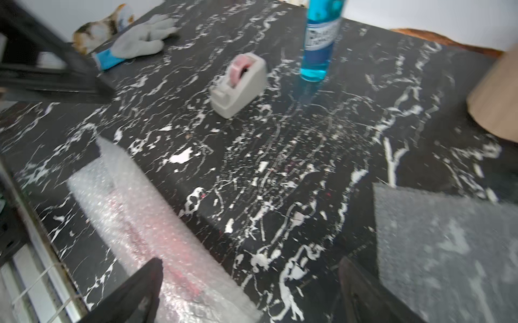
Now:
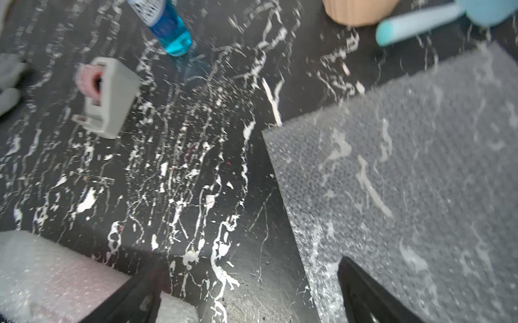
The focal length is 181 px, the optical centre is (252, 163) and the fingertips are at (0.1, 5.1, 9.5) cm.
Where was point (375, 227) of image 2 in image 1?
out of view
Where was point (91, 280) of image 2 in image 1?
[177, 229]
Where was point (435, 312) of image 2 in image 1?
out of view
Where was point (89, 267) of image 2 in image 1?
[174, 215]
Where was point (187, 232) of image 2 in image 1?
[265, 234]
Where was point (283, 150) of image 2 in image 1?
[391, 212]
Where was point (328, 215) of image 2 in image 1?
[427, 304]
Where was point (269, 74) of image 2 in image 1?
[393, 136]
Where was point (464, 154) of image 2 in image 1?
out of view
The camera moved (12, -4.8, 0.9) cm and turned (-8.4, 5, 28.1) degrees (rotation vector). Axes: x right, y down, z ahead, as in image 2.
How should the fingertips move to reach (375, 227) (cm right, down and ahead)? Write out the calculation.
In image 1: out of view, so can't triangulate
Depth ≈ 20.7 cm
Right of the camera ≈ 14.2 cm
Down from the camera ≈ 6.8 cm
Offset = (right, down, depth) - fingertips = (14.2, 6.8, 20.7) - (0.1, 5.1, 9.5) = (14.1, 1.7, 11.2) cm
Would the fingertips close on that exact spot? no
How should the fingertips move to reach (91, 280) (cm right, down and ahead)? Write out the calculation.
In image 1: (177, 229)
Lens distortion: small
Without the rotation = (177, 229) rotated by (8.4, -5, -28.1) degrees = (197, 233)
Shift in x = 197 - 91 = 106 px
Pixels from centre = 197 - 252 = -55 px
Depth = (focal length × move right - pixels from centre × move ahead) / shift = (181 × 12 - (-55) × 0.9) / 106 = (2172 - (-49.5)) / 106 = 2221.5 / 106 = 21.0 cm
Right of the camera ≈ -18.7 cm
Down from the camera ≈ 12.7 cm
Offset = (right, down, depth) - fingertips = (-18.7, 12.7, 21.0) - (0.1, 5.1, 9.5) = (-18.8, 7.6, 11.5) cm
Would the fingertips close on that exact spot? no
